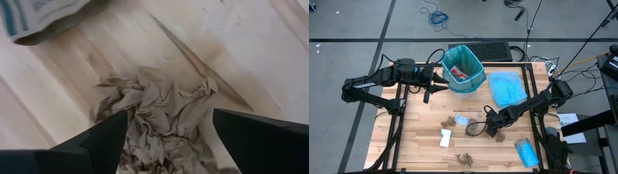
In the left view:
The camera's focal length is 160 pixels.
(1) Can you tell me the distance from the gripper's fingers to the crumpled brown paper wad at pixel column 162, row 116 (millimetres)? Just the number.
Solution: 6
